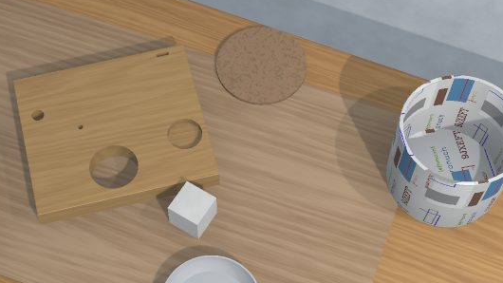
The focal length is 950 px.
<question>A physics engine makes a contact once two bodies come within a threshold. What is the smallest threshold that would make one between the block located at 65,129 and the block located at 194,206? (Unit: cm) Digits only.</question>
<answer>0.5</answer>
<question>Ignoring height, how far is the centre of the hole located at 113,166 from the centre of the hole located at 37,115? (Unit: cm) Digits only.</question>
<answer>9.5</answer>
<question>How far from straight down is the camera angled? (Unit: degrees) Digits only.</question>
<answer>29</answer>
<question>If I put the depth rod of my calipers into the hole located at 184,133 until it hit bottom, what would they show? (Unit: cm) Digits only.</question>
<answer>0.8</answer>
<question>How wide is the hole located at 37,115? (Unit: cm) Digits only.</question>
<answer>1.2</answer>
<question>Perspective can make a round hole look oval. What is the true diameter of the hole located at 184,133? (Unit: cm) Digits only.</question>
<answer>3.3</answer>
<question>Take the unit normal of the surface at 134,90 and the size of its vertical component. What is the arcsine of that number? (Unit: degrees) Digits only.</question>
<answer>90</answer>
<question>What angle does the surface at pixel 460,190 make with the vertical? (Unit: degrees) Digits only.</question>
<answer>0</answer>
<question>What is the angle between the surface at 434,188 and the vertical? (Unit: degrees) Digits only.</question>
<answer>0</answer>
